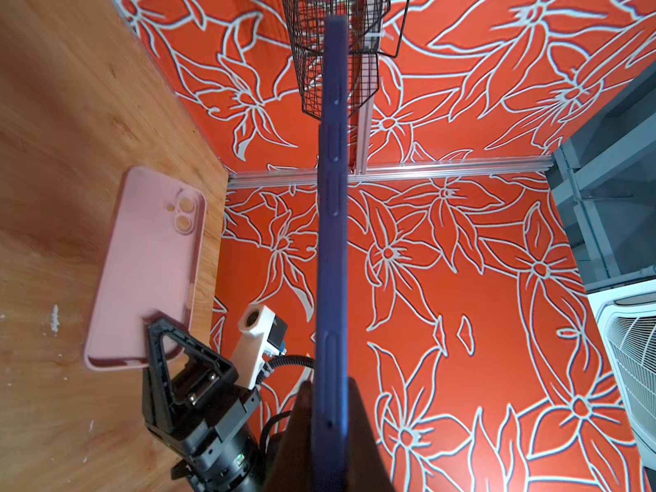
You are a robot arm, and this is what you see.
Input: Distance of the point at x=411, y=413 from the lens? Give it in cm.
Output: Its depth is about 65.3 cm.
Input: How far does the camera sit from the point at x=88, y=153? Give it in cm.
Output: Depth: 34.4 cm.
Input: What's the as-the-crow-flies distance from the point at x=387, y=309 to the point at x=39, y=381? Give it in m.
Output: roughly 0.633 m
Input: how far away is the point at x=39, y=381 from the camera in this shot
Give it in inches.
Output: Maybe 11.3 in.
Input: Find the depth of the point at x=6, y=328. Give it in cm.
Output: Maybe 25.7 cm.
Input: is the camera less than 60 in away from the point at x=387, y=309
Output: Yes
